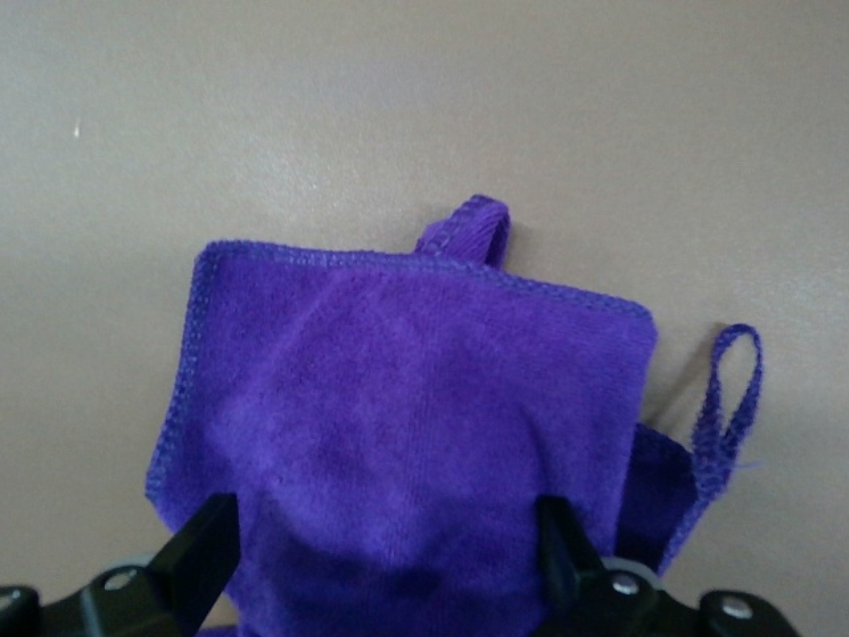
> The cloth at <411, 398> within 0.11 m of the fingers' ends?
yep
